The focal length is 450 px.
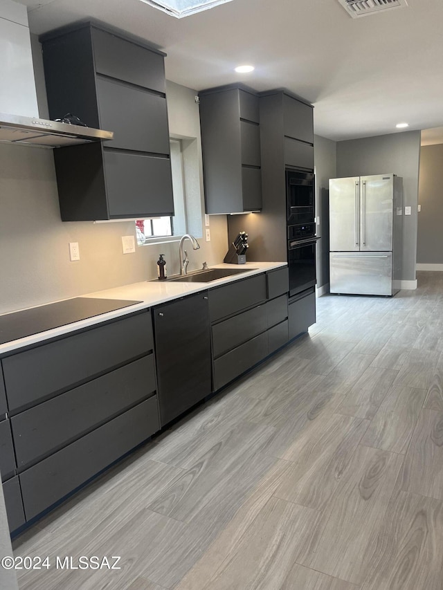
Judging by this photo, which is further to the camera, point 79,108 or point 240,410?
point 240,410

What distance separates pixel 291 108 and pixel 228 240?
1.35 meters

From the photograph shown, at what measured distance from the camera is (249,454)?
2.51m

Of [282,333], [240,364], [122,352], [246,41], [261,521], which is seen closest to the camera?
[261,521]

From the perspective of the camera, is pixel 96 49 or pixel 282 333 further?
pixel 282 333

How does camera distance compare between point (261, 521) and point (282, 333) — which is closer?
point (261, 521)

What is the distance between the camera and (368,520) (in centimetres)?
193

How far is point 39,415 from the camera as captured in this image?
1.93 meters

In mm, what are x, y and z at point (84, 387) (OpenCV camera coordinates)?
(-654, 444, 2145)

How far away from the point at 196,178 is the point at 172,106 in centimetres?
62

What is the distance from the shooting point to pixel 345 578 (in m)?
1.64

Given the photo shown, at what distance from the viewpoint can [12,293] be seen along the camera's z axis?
241cm

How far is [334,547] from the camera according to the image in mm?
1788

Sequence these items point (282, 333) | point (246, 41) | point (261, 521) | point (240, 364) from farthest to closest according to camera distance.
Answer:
point (282, 333), point (240, 364), point (246, 41), point (261, 521)

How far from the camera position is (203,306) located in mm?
3020

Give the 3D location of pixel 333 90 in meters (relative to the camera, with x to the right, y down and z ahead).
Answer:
(1.01, -1.85, 4.07)

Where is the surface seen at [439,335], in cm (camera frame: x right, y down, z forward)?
(220, 41, 453)

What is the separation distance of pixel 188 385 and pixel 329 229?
4625mm

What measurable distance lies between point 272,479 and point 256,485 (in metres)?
0.10

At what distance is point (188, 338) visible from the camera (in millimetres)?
2891

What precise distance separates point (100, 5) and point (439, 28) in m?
2.01

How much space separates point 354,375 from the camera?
3.61 m

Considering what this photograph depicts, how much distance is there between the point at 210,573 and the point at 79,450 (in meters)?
0.83
